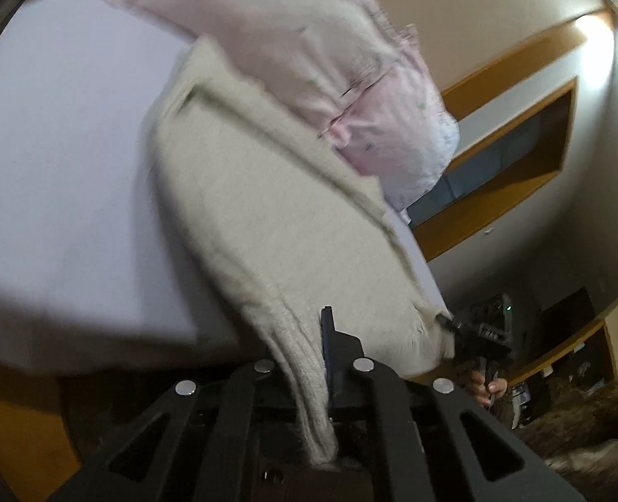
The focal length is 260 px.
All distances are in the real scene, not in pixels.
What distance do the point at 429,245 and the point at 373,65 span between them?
1.758m

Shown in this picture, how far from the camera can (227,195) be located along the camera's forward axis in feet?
0.513

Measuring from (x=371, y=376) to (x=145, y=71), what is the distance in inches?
11.49

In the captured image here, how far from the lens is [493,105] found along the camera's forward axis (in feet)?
2.419

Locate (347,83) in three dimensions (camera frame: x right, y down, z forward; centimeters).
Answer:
(8.0, -35.7, 45.9)

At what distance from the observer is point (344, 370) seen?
0.278 feet

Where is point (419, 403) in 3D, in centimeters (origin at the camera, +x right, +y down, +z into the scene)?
(3.5, 4.9, 6.6)

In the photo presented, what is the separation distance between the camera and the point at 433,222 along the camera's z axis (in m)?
1.997

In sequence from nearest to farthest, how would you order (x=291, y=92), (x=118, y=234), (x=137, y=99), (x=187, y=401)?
(x=187, y=401)
(x=118, y=234)
(x=137, y=99)
(x=291, y=92)

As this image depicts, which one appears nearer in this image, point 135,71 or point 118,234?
point 118,234

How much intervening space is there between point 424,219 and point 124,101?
226.4 centimetres

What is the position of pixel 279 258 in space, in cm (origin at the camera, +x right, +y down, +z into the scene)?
(-1.9, 0.5, 16.1)

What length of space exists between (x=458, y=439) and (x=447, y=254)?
2.111 metres

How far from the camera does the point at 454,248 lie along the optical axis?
181.1 centimetres

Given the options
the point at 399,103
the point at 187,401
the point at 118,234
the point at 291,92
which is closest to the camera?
the point at 187,401

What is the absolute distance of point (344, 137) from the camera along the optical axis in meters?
0.543

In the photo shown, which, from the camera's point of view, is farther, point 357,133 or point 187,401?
point 357,133

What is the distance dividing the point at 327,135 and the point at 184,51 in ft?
1.156

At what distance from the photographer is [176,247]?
115 mm

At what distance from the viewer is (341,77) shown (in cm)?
43.5

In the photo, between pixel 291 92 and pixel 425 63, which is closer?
pixel 291 92

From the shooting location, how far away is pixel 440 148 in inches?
25.98

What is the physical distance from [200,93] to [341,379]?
25.7cm
